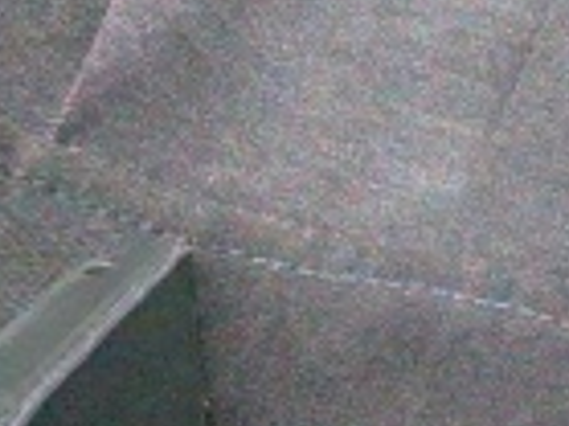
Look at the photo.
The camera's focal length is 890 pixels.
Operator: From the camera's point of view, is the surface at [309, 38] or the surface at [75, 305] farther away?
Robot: The surface at [309, 38].
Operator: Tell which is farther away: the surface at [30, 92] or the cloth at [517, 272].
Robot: The surface at [30, 92].
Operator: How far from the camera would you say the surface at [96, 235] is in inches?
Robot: Roughly 4 in.
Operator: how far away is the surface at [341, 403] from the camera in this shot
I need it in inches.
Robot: Roughly 4 in.
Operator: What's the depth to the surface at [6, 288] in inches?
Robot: Roughly 4 in.
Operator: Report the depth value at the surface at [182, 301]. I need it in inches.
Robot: Roughly 4 in.
